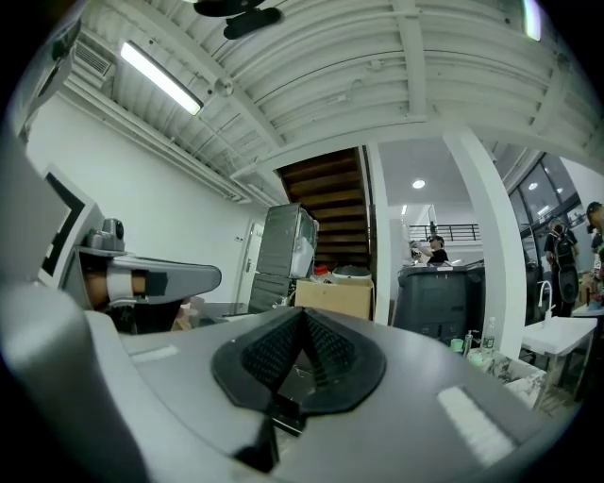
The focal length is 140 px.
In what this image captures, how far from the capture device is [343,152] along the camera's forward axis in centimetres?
170.1

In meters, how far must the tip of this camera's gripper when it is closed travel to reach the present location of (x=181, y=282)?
0.106

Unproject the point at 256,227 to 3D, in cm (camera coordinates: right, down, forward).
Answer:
(-115.7, -25.4, 327.9)

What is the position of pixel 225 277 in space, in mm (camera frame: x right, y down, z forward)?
(-1647, 813, 2666)

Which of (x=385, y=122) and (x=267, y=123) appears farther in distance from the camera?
(x=267, y=123)

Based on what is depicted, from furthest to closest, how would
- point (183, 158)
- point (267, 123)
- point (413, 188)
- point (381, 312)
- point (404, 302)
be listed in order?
point (413, 188)
point (183, 158)
point (267, 123)
point (404, 302)
point (381, 312)

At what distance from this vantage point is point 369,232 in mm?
2279

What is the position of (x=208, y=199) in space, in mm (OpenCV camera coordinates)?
(-1843, -742, 2364)

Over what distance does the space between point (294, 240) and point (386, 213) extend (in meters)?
0.887

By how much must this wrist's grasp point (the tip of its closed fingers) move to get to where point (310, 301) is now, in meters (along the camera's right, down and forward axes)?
(0.041, 0.374, 0.812)

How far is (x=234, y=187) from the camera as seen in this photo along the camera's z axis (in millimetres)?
2381

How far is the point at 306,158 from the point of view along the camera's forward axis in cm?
168.5

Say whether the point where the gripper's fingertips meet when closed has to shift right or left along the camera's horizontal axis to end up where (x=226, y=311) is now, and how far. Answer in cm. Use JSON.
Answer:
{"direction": "left", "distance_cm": 54.7}

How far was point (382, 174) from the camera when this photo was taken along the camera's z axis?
46.00 inches

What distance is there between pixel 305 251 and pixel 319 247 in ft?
4.718

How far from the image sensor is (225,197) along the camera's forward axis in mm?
2630

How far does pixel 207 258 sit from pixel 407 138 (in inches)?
136.45

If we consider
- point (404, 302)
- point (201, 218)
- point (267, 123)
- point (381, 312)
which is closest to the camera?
point (381, 312)

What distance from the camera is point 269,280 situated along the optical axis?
1.437 meters

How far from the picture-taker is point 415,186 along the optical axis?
424.0 cm

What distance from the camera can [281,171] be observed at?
2.137 m

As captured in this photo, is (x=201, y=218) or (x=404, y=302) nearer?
(x=404, y=302)

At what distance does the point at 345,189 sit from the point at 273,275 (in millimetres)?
1580

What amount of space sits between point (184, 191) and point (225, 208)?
2.817ft

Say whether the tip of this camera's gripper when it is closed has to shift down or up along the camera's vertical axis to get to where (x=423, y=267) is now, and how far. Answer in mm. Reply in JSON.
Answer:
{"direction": "down", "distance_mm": 162}

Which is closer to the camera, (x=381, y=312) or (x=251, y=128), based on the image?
(x=381, y=312)

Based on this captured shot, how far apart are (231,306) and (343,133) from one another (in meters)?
1.983
